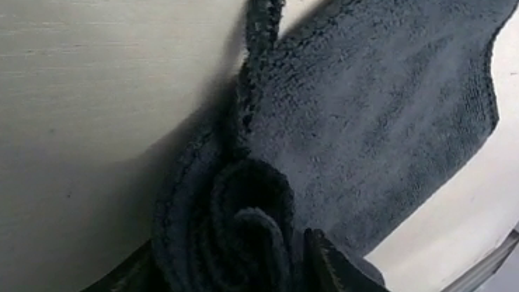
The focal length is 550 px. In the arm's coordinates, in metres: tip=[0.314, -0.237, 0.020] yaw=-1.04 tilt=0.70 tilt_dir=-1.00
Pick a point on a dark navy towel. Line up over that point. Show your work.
Dark navy towel: at (352, 114)
Where the gripper would land: (213, 206)
Offset right in the image ≈ 0.049 m
Offset up in the image ≈ 0.010 m
Image right, in the arm's axes = (cos(yaw), sin(yaw)) = (cos(-1.04), sin(-1.04)) = (0.506, -0.862)
Image up, in the arm's axes = (-sin(yaw), cos(yaw)) = (0.862, 0.506)
Move = offset right × image right + offset up × image up = 0.049 × (0.506, -0.862) + 0.010 × (0.862, 0.506) = (0.033, -0.037) m
Goal = tip + move = (0.314, -0.237) + (0.033, -0.037) = (0.347, -0.274) m
Distance to move = √(0.033² + (-0.037)²) = 0.050 m
Already lined up (within 0.02 m)? 0.050 ≥ 0.02, so no
